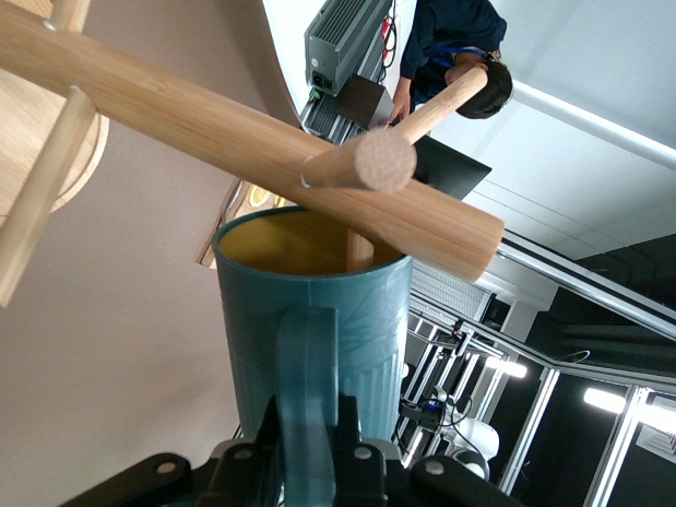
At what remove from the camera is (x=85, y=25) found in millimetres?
297

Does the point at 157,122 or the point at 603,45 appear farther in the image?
the point at 603,45

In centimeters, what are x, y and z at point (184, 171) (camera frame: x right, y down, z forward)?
(-18.3, -9.8, 50.3)

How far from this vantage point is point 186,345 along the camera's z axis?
2.568ft

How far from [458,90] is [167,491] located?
0.500 feet

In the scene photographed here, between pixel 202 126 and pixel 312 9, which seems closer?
pixel 202 126

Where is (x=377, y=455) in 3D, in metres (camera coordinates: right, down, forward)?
(0.011, 0.056, 0.116)

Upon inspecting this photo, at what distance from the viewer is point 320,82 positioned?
0.74 meters

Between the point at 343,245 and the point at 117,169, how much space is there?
0.998ft

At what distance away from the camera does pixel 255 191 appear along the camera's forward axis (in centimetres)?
69.7

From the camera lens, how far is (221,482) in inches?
3.93

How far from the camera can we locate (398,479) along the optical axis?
112 mm

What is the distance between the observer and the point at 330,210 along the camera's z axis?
146 mm

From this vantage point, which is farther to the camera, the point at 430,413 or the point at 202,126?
the point at 430,413

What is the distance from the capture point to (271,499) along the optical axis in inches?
4.89

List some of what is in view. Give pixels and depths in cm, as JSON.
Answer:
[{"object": "cup", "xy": [312, 310], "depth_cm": 12.7}, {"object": "thin peg", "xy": [362, 249], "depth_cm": 15.5}]

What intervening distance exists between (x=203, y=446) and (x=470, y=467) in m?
0.83

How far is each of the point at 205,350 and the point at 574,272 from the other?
0.75 m
